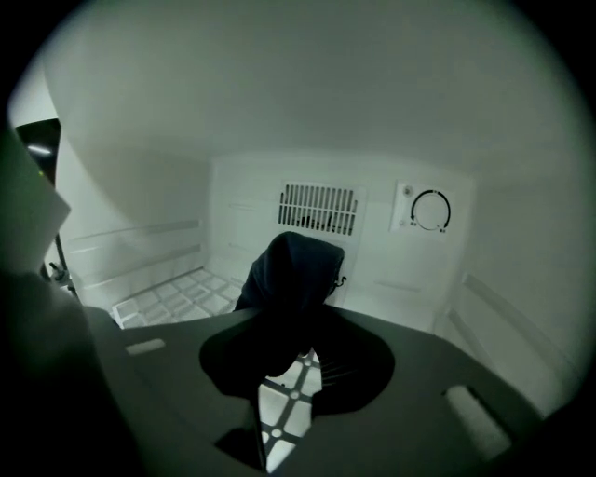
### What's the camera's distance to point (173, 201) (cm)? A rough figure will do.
It's roughly 15 cm from the lens.

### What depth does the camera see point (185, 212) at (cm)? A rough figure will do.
It's roughly 17 cm from the lens.

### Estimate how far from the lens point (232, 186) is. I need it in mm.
About 178 mm.

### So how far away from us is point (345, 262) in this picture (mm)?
The camera is 149 mm from point (345, 262).

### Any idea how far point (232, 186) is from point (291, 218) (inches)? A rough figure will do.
~4 in

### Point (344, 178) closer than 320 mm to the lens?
yes

